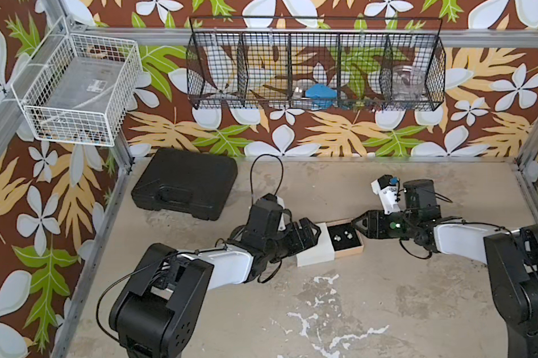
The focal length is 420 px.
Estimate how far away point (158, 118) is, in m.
1.155
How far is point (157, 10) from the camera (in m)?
0.919
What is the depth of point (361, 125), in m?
1.171
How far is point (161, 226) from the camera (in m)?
1.084
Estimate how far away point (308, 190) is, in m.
1.164
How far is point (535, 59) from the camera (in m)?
1.008
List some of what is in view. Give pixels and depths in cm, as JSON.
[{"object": "blue object in basket", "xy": [321, 93], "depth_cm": 95.8}, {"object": "black hard case", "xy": [197, 183], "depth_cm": 116.4}, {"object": "white wire basket", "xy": [77, 88], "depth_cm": 86.2}, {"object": "black wire basket", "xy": [305, 63], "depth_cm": 98.9}]
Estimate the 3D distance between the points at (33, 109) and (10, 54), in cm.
12.7
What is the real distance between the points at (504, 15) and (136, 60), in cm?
83.2
